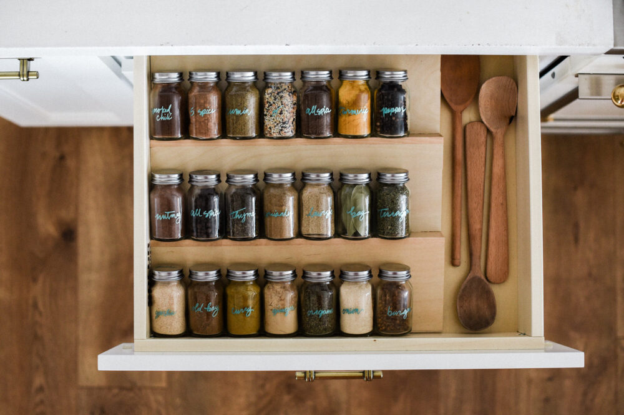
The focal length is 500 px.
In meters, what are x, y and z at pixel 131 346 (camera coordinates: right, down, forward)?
(-0.38, 0.29, 1.04)

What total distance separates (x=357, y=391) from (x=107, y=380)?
0.89m

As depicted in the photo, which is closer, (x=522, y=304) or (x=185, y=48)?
(x=185, y=48)

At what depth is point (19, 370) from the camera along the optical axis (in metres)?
1.77

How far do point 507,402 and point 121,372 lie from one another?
53.6 inches

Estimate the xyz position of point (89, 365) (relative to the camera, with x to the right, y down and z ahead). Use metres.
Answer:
(-0.79, 0.56, 1.77)

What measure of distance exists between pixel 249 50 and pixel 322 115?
0.68 ft

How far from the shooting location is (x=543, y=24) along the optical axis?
902 mm

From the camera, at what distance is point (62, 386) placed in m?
1.78

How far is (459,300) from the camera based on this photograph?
3.67 ft

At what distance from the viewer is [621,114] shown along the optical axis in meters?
1.46

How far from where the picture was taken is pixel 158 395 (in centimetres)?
177

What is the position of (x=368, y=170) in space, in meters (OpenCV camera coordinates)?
(0.12, -0.08, 1.07)

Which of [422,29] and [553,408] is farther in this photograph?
[553,408]

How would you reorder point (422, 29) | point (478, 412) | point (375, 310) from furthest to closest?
1. point (478, 412)
2. point (375, 310)
3. point (422, 29)

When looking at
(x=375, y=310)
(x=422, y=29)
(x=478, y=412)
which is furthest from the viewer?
(x=478, y=412)

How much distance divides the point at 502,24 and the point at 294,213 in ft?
1.74

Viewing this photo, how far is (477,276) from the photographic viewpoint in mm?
1114

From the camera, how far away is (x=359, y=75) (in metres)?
1.03

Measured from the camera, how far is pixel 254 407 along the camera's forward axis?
1771 mm

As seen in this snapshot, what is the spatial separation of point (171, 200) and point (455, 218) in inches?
24.3

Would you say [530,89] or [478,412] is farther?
[478,412]

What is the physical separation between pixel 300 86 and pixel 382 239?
381 millimetres
